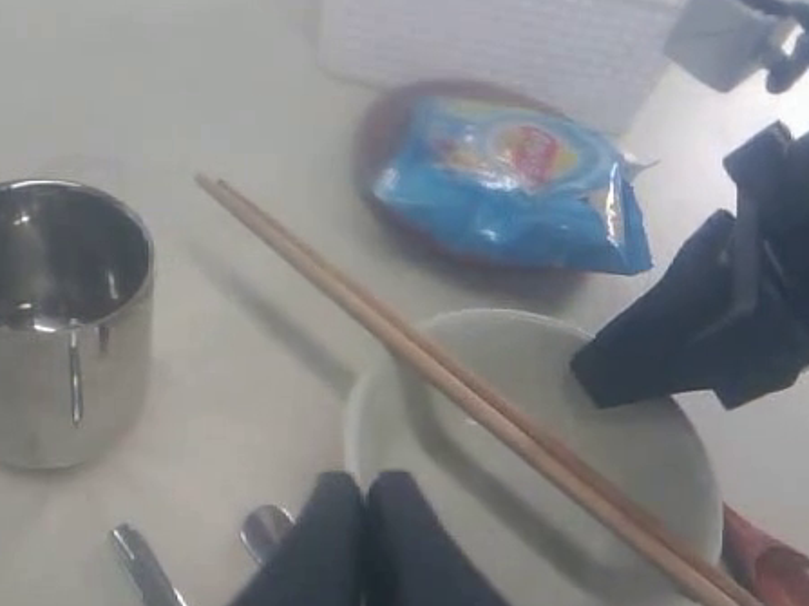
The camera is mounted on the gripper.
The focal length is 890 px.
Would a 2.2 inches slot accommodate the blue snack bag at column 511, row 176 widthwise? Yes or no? no
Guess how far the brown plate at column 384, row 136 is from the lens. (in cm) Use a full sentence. The camera sees the brown plate at column 384, row 136 at a depth of 47.1 centimeters.
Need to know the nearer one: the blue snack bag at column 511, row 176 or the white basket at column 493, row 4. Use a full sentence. In this photo, of the blue snack bag at column 511, row 176 and the white basket at column 493, row 4, the one closer to the camera is the blue snack bag.
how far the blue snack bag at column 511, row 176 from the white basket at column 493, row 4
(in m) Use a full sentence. The Euclidean distance from the blue snack bag at column 511, row 176 to the white basket at column 493, row 4 measures 0.134 meters.
